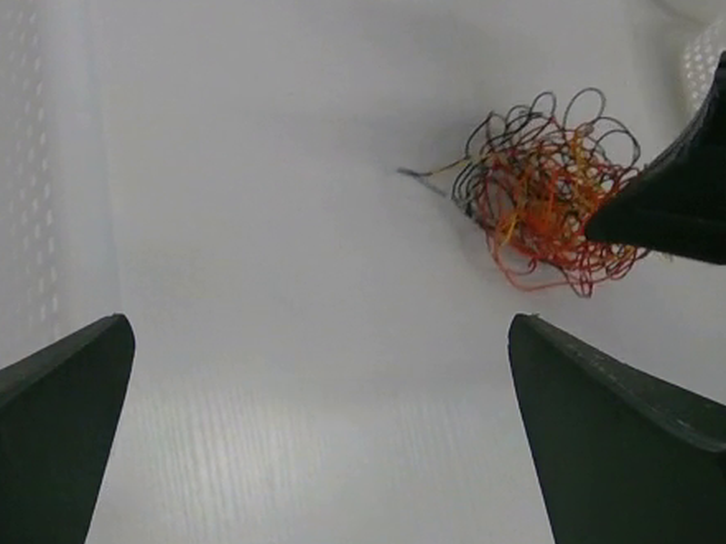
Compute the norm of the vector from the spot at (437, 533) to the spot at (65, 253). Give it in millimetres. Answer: 257 millimetres
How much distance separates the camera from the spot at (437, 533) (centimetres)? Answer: 36.4 centimetres
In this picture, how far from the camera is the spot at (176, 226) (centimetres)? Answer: 34.0 centimetres
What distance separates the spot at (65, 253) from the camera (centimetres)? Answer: 21.2 centimetres
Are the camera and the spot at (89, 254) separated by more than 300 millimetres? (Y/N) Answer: N
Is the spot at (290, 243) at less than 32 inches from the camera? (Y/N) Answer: Y
